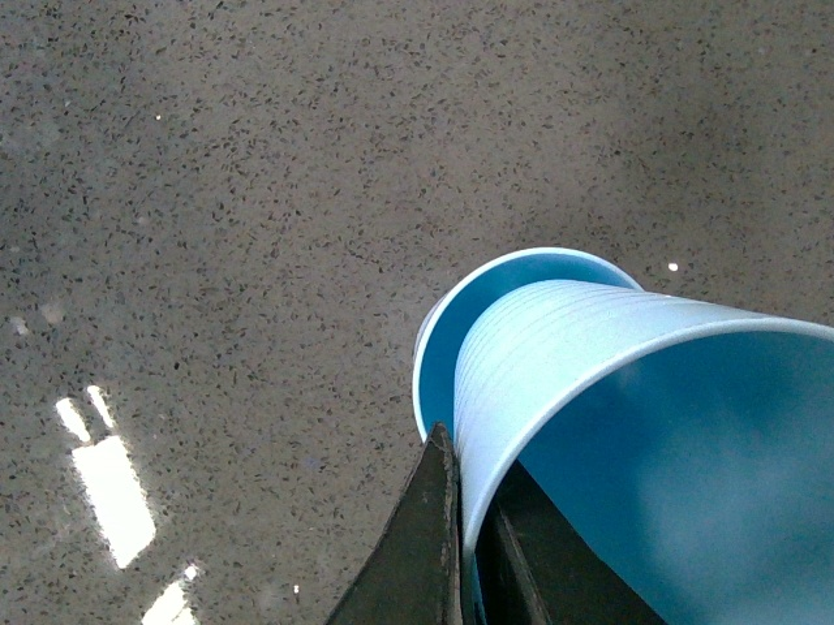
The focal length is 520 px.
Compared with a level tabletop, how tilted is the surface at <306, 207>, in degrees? 0
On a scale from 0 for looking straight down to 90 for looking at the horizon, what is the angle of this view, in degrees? 8
